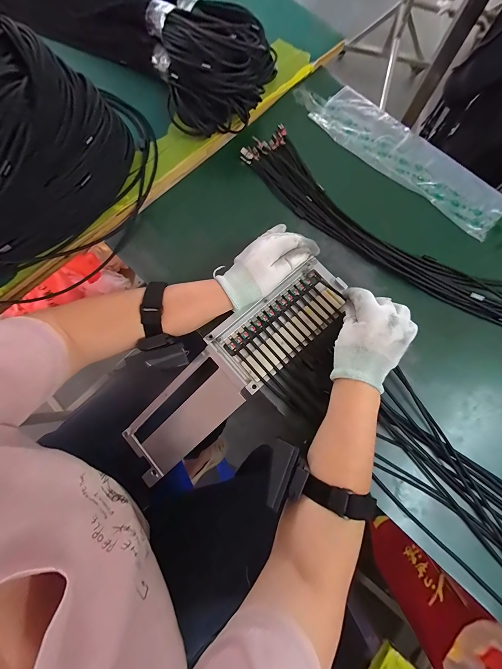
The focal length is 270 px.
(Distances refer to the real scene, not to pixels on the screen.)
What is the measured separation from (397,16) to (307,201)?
1.747 metres

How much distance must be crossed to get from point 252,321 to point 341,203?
0.960ft

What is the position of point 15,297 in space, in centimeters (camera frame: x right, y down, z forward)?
(-32.8, -5.2, 38.0)

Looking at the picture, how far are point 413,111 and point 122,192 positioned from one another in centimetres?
79.5

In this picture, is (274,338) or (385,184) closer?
(274,338)

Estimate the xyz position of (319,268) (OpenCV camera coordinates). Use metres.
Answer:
(0.101, -0.097, 0.402)

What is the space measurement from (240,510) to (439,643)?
376 millimetres

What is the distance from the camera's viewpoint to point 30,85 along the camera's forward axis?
0.308 meters

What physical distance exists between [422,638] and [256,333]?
0.595 m

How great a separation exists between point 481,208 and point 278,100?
0.381 m

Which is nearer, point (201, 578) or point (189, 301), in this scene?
point (189, 301)

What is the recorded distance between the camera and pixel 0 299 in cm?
37.2

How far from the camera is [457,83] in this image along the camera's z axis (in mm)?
556

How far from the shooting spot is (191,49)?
1.191 ft

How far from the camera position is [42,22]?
49.0 cm

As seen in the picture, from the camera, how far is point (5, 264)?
378mm

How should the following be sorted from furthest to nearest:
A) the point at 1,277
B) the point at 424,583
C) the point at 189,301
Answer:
the point at 424,583 → the point at 1,277 → the point at 189,301

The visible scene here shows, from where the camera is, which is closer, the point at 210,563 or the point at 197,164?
the point at 210,563

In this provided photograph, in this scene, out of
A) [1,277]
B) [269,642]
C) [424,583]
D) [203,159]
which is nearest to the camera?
[269,642]

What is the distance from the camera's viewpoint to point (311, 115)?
18.37 inches

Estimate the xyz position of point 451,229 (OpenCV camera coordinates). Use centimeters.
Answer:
(32.2, -16.9, 43.7)

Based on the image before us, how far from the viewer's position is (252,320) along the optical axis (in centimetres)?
38.0

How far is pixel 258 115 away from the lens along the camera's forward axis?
0.471m
